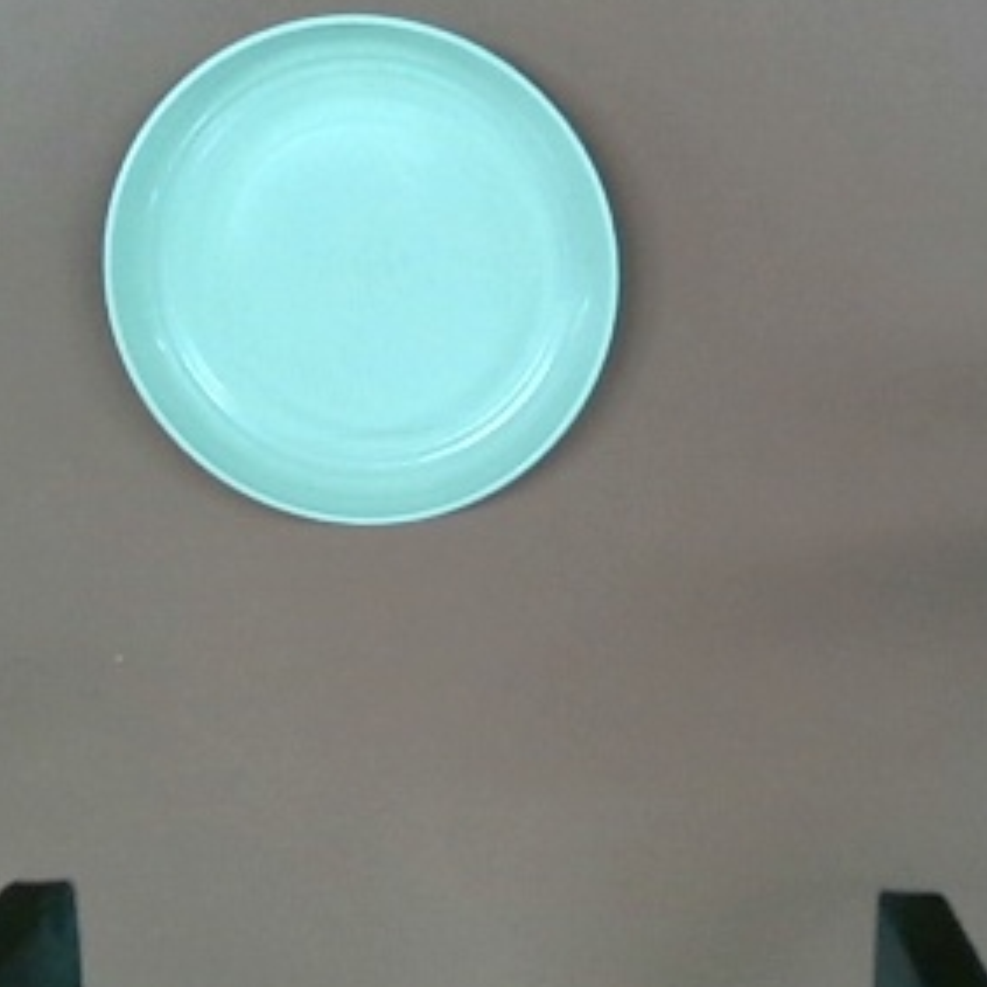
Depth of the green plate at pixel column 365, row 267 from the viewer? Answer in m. 0.544 m
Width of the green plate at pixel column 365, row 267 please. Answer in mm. 201 mm
